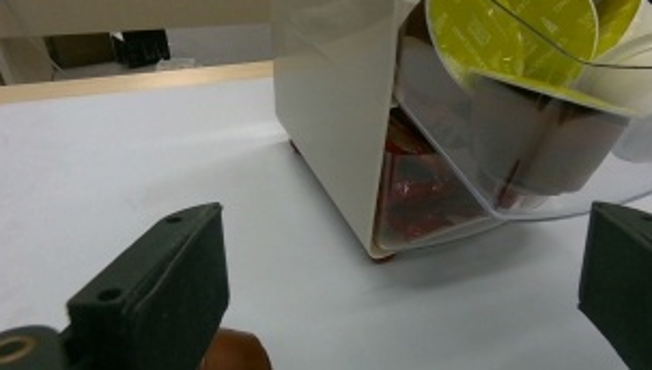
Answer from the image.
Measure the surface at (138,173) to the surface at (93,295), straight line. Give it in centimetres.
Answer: Somewhere around 27.4 cm.
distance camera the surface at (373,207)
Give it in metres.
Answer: 0.219 m.
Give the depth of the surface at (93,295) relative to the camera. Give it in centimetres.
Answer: Close to 6.8 cm.
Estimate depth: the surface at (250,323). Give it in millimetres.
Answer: Somewhere near 226 mm.
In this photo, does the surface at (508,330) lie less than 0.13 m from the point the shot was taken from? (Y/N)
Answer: N.
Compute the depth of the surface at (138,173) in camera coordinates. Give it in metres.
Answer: Estimated at 0.324 m.
